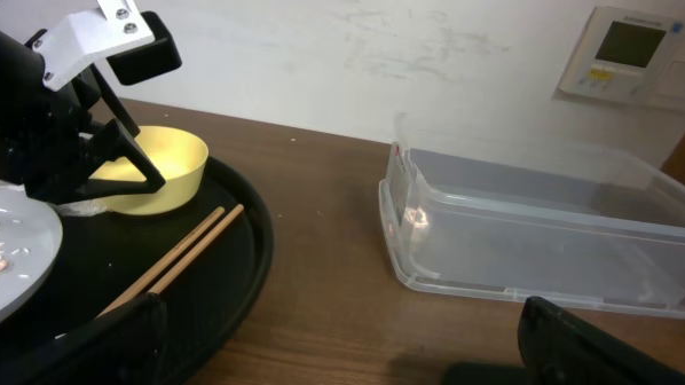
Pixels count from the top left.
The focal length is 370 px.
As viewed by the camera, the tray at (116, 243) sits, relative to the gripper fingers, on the left.
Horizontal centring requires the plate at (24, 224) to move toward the right.
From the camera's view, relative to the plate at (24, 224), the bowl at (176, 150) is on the right.
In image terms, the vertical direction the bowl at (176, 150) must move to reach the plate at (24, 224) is down.
